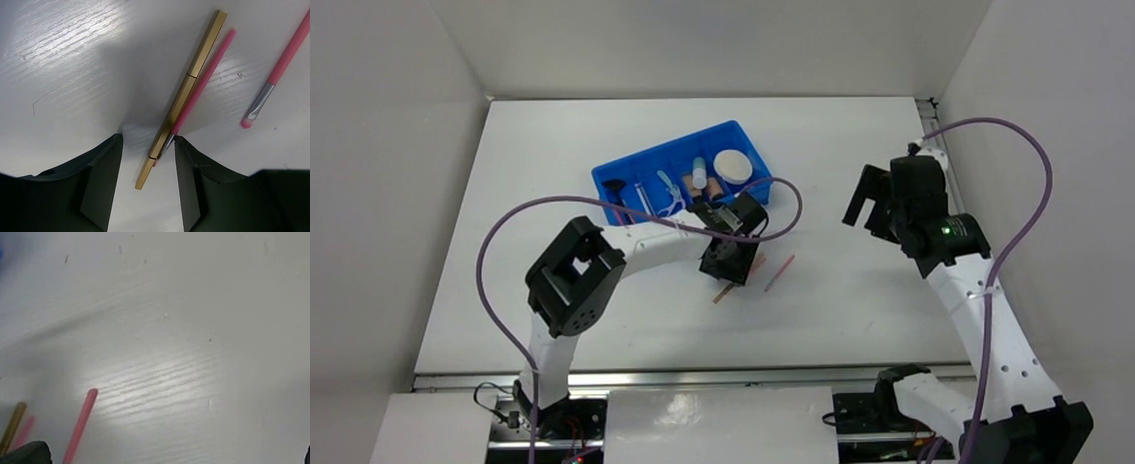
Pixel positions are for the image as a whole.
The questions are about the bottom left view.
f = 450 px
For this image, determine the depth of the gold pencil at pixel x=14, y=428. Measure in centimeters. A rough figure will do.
39 centimeters, roughly.

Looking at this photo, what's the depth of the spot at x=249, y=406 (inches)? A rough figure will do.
Its depth is about 13 inches.

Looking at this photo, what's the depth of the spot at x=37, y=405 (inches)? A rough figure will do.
It's about 15 inches away.

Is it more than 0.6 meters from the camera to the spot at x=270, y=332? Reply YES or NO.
NO

